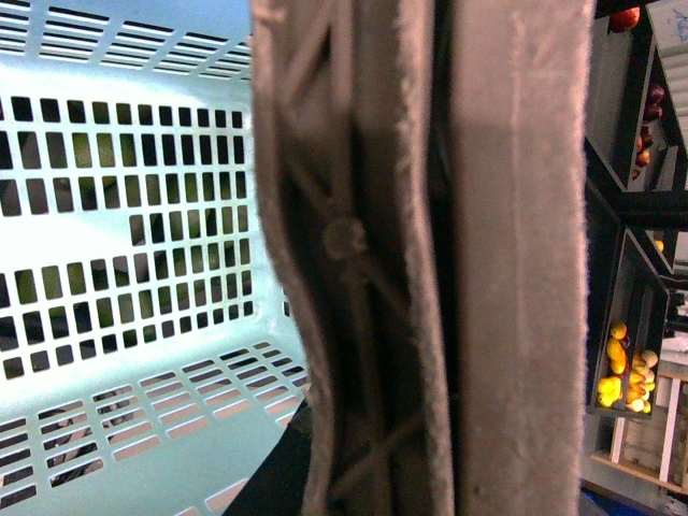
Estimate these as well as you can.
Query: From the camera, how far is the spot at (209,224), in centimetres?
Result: 34.6 centimetres.
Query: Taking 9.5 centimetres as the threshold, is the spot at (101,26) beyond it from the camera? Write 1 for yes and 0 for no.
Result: 1
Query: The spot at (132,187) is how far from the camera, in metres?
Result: 0.248 metres.
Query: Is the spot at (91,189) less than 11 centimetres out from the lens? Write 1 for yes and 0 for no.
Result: 0
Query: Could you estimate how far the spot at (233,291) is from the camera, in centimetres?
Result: 32.8 centimetres.
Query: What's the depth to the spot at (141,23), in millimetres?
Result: 190 millimetres.
